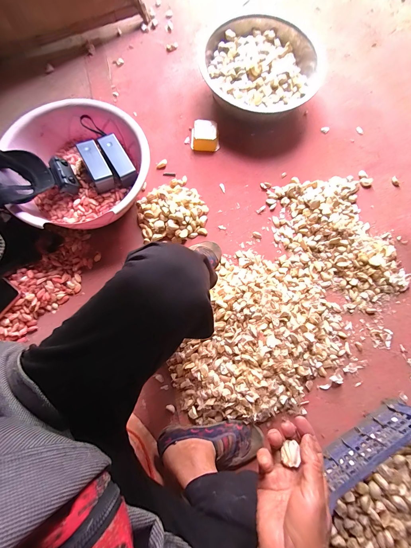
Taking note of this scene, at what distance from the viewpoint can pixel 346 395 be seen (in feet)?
2.026

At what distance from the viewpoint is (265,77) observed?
0.775 m

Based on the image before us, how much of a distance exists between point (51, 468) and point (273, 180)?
0.813 meters

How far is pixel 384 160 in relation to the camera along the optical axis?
31.51 inches

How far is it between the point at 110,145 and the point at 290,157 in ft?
1.827

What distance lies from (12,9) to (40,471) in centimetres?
121.4

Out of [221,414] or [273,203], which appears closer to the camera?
[221,414]

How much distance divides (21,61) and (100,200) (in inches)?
27.04

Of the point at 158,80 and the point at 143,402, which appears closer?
the point at 143,402

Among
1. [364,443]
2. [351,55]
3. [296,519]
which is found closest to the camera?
[296,519]

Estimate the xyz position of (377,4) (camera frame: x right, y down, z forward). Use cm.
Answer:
(69.9, -109.1, 99.1)

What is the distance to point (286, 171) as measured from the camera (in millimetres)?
787

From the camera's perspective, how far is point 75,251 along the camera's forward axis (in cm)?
68.9

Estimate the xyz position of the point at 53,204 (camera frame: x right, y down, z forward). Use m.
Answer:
(-0.413, -0.190, 0.662)

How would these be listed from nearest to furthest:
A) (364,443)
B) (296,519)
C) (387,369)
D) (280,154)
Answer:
(296,519), (364,443), (387,369), (280,154)

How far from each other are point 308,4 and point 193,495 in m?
1.603

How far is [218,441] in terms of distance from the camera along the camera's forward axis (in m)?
0.521

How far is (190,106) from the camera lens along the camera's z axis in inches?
32.54

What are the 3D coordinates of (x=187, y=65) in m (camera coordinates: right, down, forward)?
(-0.066, -0.764, 0.894)

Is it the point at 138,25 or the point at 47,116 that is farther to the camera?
the point at 138,25

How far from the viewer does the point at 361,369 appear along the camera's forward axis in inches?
24.85

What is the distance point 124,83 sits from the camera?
2.836 feet

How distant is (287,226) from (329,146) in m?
0.347
